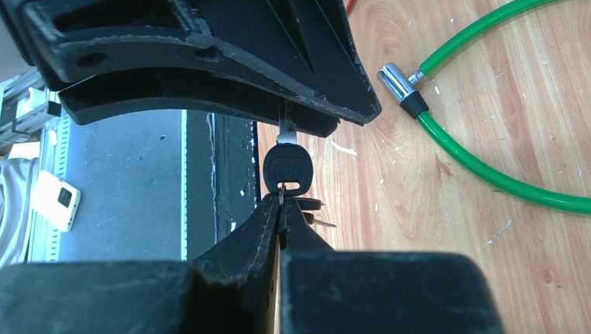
Prompt: What's the z-distance of the surface at 536,134 from the camera in mm? Format: JSON
Response: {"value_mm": 267}

Prompt: Figure out the depth difference between the surface at 382,154 and the closer surface at 220,22
[mm] Format: JSON
Response: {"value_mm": 219}

Prompt: How much distance lies between the surface at 18,136 and the surface at 382,154, point to point in mm? Format: JSON
Response: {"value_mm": 894}

Prompt: Given 100 millimeters, is the surface at 407,173 nearer the camera than that? Format: JSON
Response: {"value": false}

Prompt: Is the surface at 371,197 more in the foreground than the surface at 18,136? Format: JSON
Response: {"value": true}

Prompt: depth from camera for the surface at 395,15
[mm] Format: JSON
Response: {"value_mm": 347}

